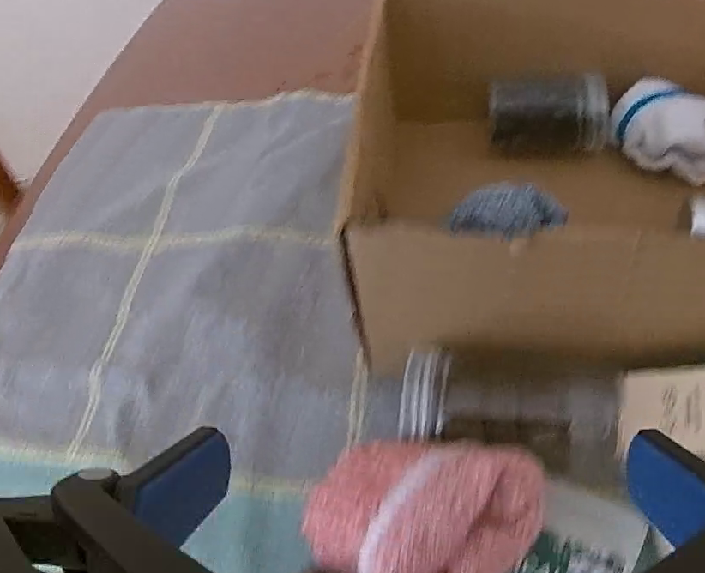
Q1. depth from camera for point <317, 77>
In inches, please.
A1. about 19.8 inches

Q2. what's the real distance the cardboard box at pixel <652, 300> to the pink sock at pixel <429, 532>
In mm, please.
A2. about 128 millimeters

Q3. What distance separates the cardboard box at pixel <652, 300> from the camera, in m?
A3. about 0.233 meters

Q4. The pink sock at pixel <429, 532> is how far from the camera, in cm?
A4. about 18.3 centimeters

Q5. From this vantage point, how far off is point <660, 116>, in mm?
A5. about 351 millimeters

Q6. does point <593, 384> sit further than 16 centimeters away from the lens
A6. yes

